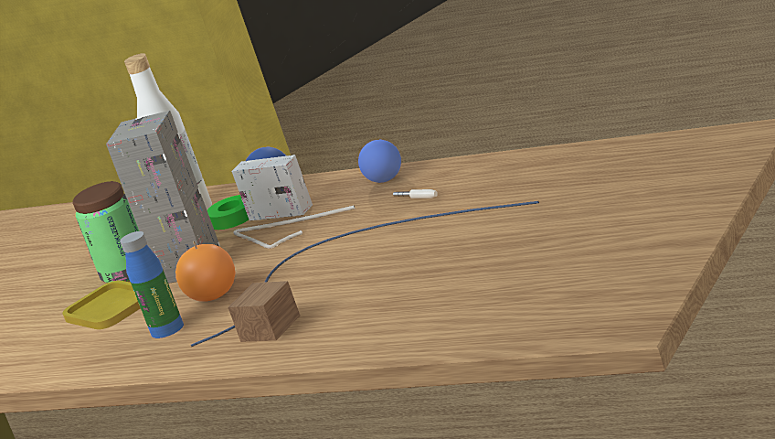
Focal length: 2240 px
Question: Who's closer to the camera, the point at (x=205, y=170) or the ball at (x=379, y=161)?
Answer: ball at (x=379, y=161)

Question: How far off is the point at (x=267, y=219) from whoever took this picture (m)? Digits only.
Answer: 2.97

Question: What's the camera depth reading for the box at (x=161, y=187) (m)? Digits only.
Answer: 2.81

Question: What is the depth value of the point at (x=201, y=143) (m)? Digits only.
Answer: 5.30

Question: I want to know how far the point at (x=99, y=210) is from the camera. [m] Digits only.
Answer: 2.88

